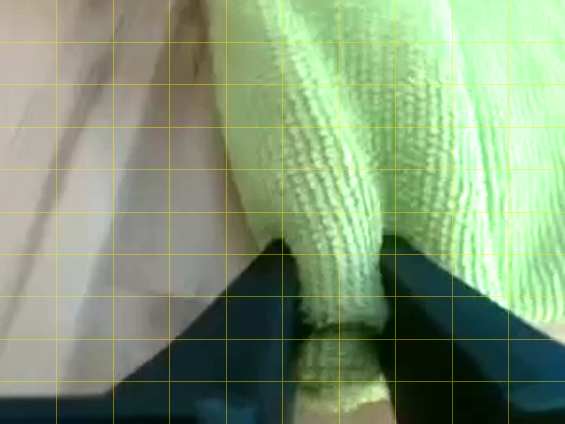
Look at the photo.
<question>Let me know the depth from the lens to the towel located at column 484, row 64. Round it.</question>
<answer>Approx. 14 cm</answer>
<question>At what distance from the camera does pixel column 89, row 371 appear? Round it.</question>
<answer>Approx. 10 cm</answer>
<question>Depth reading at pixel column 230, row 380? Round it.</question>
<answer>Approx. 6 cm</answer>
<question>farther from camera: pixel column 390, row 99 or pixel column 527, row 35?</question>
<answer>Pixel column 527, row 35</answer>
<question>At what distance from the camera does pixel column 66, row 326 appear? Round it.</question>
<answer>Approx. 10 cm</answer>
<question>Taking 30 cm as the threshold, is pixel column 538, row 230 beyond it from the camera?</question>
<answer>Nope</answer>
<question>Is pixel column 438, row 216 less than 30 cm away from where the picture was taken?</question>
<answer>Yep</answer>
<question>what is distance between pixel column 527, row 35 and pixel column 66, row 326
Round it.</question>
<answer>Approx. 12 cm</answer>
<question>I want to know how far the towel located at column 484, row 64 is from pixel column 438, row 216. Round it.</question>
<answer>Approx. 5 cm</answer>
